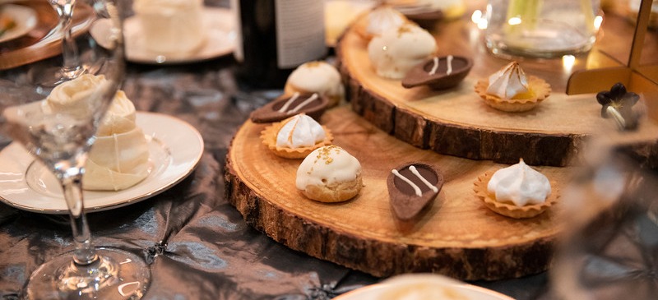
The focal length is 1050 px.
distance the pastry tart shell at pixel (516, 103) to the white ceramic plate at pixel (205, 52): 34 centimeters
nearer the camera, the meringue tartlet at pixel (516, 191) or the white ceramic plate at pixel (205, 52): the meringue tartlet
deeper object, point (237, 84) vs the pastry tart shell at pixel (516, 103): point (237, 84)
estimated depth of the wooden slab platter at pixel (373, 219): 66 centimeters
camera-to-point (385, 57) distance: 81 centimeters
straight-line distance the wooden slab platter at pixel (373, 219) to the meringue tartlet at pixel (516, 191): 9 centimeters
point (307, 19) camera depth: 89 centimeters
